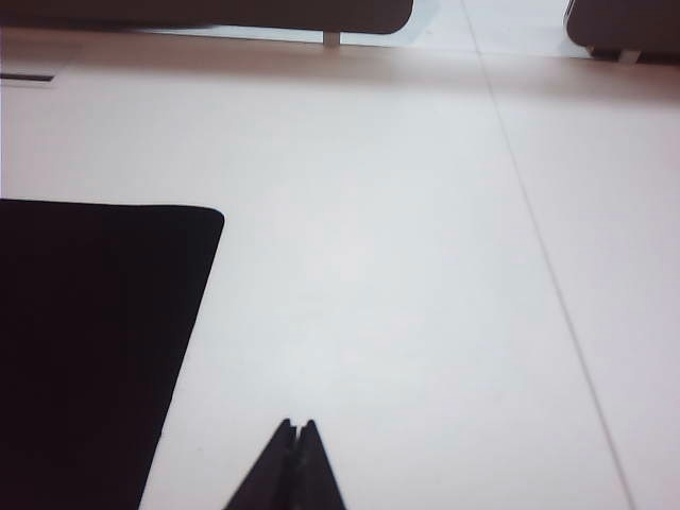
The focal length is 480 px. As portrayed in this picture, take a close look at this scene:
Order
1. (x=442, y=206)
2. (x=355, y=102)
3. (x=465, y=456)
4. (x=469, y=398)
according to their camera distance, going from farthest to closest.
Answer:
1. (x=355, y=102)
2. (x=442, y=206)
3. (x=469, y=398)
4. (x=465, y=456)

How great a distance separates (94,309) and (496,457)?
0.924ft

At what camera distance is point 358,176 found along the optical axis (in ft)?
1.519

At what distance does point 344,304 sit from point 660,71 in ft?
1.917

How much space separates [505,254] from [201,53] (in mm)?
469

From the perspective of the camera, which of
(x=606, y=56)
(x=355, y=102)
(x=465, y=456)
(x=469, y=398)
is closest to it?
(x=465, y=456)

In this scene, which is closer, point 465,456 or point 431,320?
point 465,456

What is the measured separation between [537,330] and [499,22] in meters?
0.572

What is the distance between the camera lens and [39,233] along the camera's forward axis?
1.280 feet

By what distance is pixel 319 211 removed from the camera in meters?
0.425

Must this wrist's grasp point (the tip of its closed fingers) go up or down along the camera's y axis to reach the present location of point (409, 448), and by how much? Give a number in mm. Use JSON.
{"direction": "down", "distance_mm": 77}

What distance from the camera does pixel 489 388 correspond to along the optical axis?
0.313 metres

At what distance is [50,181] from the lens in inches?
17.30

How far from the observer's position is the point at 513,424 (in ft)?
0.972

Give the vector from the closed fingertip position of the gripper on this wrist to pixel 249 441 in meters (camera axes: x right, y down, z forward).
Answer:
(-0.048, 0.072, 0.187)

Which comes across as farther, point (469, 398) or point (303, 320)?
point (303, 320)

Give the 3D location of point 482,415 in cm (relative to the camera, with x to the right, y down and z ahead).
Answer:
(8.4, 10.0, 30.0)

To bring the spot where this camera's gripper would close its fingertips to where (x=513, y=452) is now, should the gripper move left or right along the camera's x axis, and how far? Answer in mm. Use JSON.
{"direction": "right", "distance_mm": 107}

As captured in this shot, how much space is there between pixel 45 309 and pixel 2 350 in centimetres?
3.6

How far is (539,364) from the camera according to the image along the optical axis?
0.326 m

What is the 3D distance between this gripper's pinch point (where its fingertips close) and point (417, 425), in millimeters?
215

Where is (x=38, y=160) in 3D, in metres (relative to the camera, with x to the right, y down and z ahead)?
(-0.290, -0.087, 0.459)

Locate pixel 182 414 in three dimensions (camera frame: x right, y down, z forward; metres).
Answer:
(-0.099, 0.097, 0.292)

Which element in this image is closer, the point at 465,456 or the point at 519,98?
the point at 465,456

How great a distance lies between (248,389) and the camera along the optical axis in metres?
0.305

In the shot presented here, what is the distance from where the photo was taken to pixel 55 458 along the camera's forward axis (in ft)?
0.879

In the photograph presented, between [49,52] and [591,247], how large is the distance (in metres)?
0.665
